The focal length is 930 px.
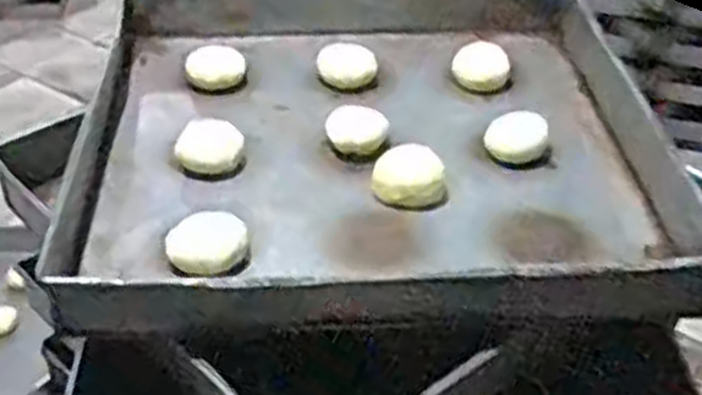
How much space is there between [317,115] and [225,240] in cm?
20.9

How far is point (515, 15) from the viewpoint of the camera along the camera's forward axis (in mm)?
975

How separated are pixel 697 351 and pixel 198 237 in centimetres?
63.2

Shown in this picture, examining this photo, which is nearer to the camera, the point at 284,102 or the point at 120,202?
the point at 120,202

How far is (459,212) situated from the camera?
74.0cm

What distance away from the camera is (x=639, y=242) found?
71.4 centimetres

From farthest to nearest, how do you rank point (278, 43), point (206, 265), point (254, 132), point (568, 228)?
1. point (278, 43)
2. point (254, 132)
3. point (568, 228)
4. point (206, 265)

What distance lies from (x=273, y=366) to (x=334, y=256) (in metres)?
0.101

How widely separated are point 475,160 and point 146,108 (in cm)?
29.6

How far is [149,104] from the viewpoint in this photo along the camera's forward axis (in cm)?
83.1

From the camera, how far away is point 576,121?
83.8cm

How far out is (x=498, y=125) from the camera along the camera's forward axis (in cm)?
79.1

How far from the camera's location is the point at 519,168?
0.786 m

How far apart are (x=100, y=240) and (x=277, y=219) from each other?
136 millimetres

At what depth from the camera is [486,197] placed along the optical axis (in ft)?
2.482

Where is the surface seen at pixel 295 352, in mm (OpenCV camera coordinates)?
(-38, 107, 637)

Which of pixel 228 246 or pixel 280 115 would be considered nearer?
pixel 228 246

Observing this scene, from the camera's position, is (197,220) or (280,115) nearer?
(197,220)

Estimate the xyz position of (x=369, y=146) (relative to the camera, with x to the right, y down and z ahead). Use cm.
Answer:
(1.6, -4.4, 79.3)

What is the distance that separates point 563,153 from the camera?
800 mm

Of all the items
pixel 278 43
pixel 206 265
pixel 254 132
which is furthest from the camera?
pixel 278 43

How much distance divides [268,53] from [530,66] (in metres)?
0.257

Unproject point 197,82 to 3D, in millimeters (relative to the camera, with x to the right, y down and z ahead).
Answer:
(-142, -107, 855)
